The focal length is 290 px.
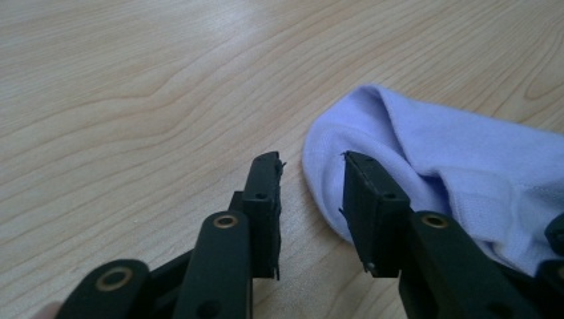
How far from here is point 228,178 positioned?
122mm

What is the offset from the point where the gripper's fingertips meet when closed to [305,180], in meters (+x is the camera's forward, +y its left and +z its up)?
(-0.003, 0.001, 0.000)

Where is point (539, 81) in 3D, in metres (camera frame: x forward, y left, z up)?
(0.169, -0.152, 0.046)

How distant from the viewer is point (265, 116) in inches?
5.50

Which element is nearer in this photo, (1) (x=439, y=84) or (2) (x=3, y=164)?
(2) (x=3, y=164)

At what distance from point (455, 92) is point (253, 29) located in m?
0.121

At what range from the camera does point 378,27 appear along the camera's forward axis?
0.182m

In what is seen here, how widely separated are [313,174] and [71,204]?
9.4 cm

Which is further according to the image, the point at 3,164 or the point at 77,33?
the point at 77,33

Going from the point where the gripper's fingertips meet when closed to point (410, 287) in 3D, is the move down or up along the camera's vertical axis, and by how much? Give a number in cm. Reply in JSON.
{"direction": "down", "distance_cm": 2.3}

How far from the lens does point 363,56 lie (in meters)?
0.167

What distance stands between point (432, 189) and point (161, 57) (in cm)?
14.4

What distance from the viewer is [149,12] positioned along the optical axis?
17.1cm

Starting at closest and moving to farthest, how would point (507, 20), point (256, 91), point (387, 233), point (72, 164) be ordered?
point (387, 233) < point (72, 164) < point (256, 91) < point (507, 20)

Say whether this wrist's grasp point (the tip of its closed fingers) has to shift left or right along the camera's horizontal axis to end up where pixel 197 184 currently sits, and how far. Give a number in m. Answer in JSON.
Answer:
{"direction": "left", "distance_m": 0.045}

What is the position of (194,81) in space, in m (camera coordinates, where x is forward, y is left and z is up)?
(0.147, 0.045, 0.040)

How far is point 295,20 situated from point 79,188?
14.7 cm

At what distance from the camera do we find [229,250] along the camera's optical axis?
0.201ft

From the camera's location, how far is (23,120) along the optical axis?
0.128 metres

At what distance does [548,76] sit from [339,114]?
0.140 meters

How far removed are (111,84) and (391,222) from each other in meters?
0.143

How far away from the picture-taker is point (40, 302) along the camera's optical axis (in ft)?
0.309

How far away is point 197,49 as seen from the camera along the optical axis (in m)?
0.159

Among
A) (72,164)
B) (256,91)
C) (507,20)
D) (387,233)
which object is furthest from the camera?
(507,20)

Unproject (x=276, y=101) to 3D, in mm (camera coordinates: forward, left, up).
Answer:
(145, 3, 29)

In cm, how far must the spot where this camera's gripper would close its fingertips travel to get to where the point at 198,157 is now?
4.8
